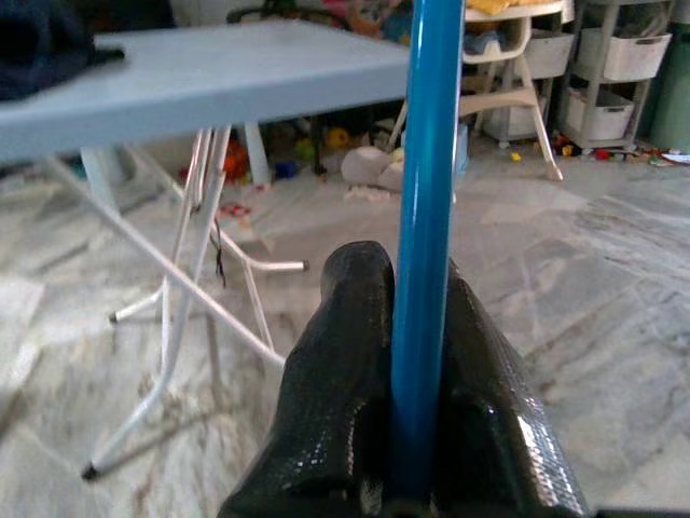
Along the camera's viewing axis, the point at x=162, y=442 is 36.8in out.
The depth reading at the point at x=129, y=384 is 42.3in.
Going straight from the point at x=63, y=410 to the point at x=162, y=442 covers 11.2in.
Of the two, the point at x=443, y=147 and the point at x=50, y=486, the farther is the point at x=50, y=486.
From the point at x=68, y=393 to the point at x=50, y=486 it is 9.5in.
